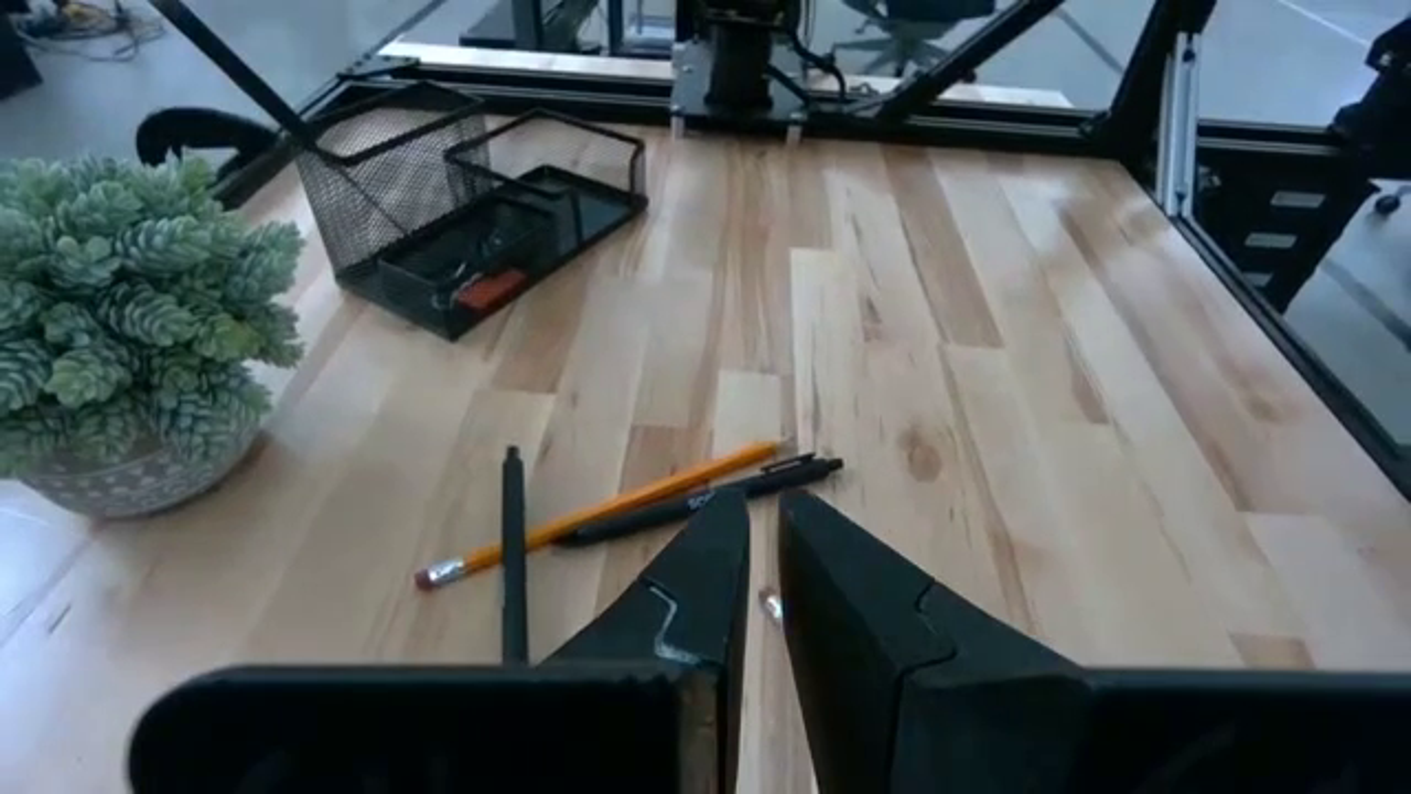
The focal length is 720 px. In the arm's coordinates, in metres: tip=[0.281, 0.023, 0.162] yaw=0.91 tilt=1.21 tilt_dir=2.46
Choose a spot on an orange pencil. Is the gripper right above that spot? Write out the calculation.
Orange pencil: at (448, 572)
Where the gripper would land: below the image
Offset right in the image ≈ -0.114 m
Offset up in the image ≈ 0.109 m
Image right, in the arm's axes = (cos(yaw), sin(yaw)) = (cos(0.91), sin(0.91)) = (0.614, 0.790)
Image up, in the arm's axes = (-sin(yaw), cos(yaw)) = (-0.790, 0.614)
Move = offset right · image right + offset up · image up = -0.114 · (0.614, 0.790) + 0.109 · (-0.790, 0.614) = (-0.156, -0.023) m
Target = tip + move = (0.281, 0.023) + (-0.156, -0.023) = (0.125, 0.000) m
Length of the move = √((-0.156)² + (-0.023)²) = 0.158 m
Lined up (within 0.02 m)? 0.158 ≥ 0.02, so no
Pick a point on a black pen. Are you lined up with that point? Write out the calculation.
Black pen: at (801, 470)
Where the gripper would land: below the image
Offset right in the image ≈ 0.041 m
Offset up in the image ≈ 0.174 m
Image right, in the arm's axes = (cos(yaw), sin(yaw)) = (cos(0.91), sin(0.91)) = (0.614, 0.790)
Image up, in the arm's axes = (-sin(yaw), cos(yaw)) = (-0.790, 0.614)
Move = offset right · image right + offset up · image up = 0.041 · (0.614, 0.790) + 0.174 · (-0.790, 0.614) = (-0.112, 0.139) m
Target = tip + move = (0.281, 0.023) + (-0.112, 0.139) = (0.169, 0.162) m
Length of the move = √((-0.112)² + 0.139²) = 0.179 m
Lined up (within 0.02 m)? 0.179 ≥ 0.02, so no
